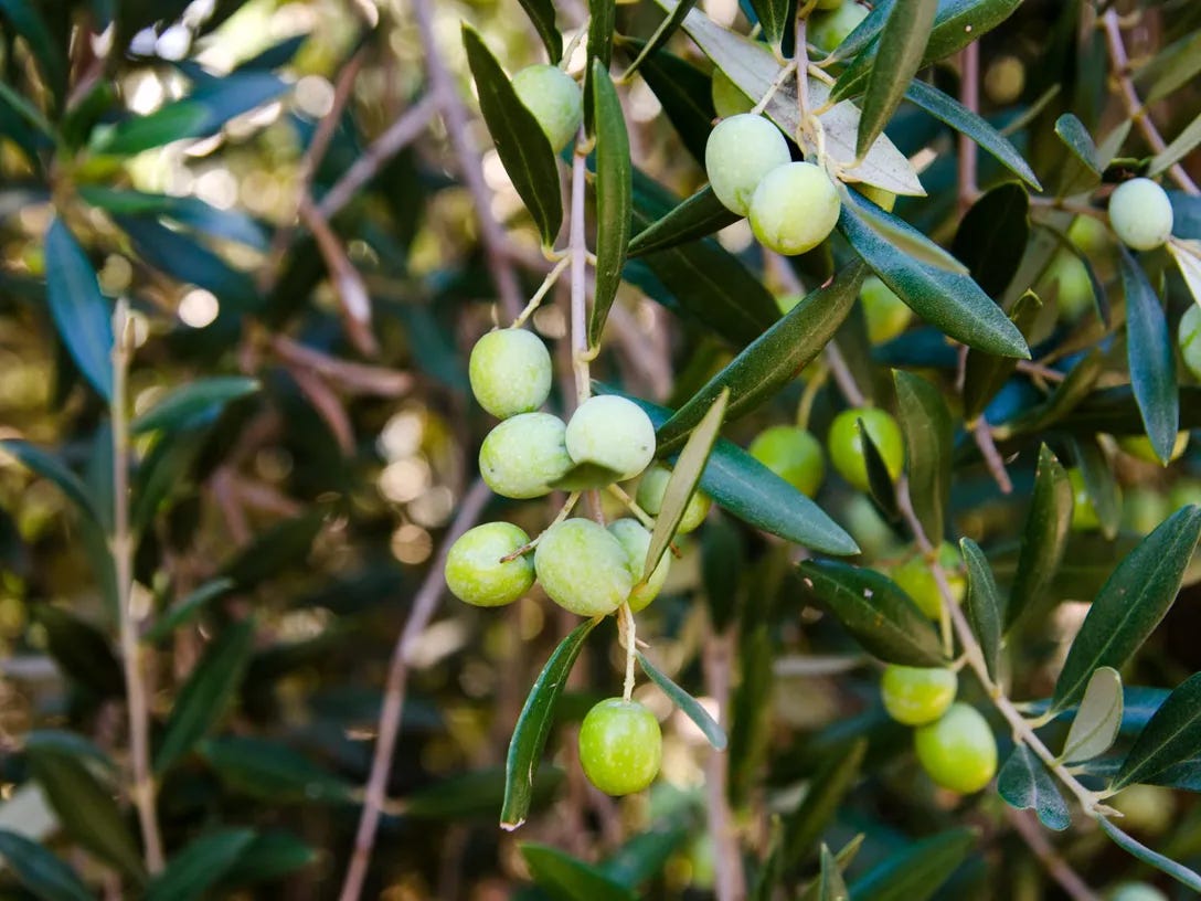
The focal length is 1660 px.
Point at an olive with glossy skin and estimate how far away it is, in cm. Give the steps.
Pixel: (742, 159)
Edge pixels: (722, 204), (761, 115)
Size in the image = √((761 - 722)² + (204 - 115)²) = 97 px
True size ≈ 1.8 cm
Depth = focal length × true size / size in the image = 1660 × 1.8 / 97 = 30.8 cm
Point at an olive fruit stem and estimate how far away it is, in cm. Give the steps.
Pixel: (541, 292)
Edge pixels: (514, 327), (569, 257)
Size in the image = √((569 - 514)² + (327 - 257)²) = 89 px
True size ≈ 1.7 cm
Depth = focal length × true size / size in the image = 1660 × 1.7 / 89 = 31.7 cm
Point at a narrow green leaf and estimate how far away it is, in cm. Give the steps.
Pixel: (610, 197)
Edge pixels: (596, 343), (598, 60)
Size in the image = √((598 - 596)² + (343 - 60)²) = 283 px
True size ≈ 5.5 cm
Depth = focal length × true size / size in the image = 1660 × 5.5 / 283 = 32.3 cm
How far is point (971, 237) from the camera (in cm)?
39.4
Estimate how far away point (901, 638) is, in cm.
39.3
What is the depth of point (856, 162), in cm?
32.2
